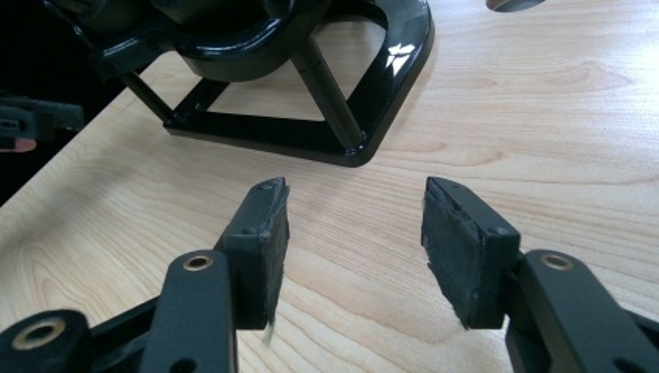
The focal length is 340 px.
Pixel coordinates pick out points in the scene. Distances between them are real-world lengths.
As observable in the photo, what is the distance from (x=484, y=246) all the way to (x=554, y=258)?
1.4 cm

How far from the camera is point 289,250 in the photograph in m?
0.211

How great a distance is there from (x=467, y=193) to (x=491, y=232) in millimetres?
20

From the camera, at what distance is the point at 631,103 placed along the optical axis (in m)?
0.173

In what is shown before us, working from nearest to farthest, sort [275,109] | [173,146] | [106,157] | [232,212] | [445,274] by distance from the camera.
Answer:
[445,274] < [232,212] < [275,109] < [173,146] < [106,157]

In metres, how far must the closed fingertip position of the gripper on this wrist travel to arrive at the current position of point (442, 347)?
0.081

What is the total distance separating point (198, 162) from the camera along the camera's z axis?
320 millimetres

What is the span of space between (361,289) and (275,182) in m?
0.099

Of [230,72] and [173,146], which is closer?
[230,72]

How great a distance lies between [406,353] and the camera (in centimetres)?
14.9

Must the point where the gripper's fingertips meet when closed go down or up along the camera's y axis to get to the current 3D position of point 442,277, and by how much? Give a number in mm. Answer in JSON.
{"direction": "down", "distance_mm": 18}

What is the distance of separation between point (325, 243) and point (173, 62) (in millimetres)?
462

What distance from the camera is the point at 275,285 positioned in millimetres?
84

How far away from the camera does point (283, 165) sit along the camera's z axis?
26.3 cm

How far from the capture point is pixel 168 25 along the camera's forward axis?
9.00 inches

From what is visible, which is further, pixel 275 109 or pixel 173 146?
pixel 173 146

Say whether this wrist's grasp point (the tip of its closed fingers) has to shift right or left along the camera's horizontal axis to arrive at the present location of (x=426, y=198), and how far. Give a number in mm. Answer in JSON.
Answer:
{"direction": "right", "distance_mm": 21}

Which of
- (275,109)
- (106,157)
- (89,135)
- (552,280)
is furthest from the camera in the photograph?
(89,135)

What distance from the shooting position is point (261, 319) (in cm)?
7.6

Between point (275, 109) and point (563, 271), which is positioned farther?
point (275, 109)

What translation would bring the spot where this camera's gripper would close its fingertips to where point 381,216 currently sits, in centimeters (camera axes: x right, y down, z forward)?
(2.2, 1.1, 8.5)

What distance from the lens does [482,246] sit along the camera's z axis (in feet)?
0.235

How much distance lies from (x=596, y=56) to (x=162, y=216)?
33.2cm

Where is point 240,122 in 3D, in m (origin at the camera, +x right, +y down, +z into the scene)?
(-0.081, -0.059, 0.309)

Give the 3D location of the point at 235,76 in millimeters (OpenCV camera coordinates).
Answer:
(-49, -57, 177)

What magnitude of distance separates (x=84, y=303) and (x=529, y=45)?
381 mm

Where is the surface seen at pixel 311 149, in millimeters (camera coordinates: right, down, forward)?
(-12, -26, 243)
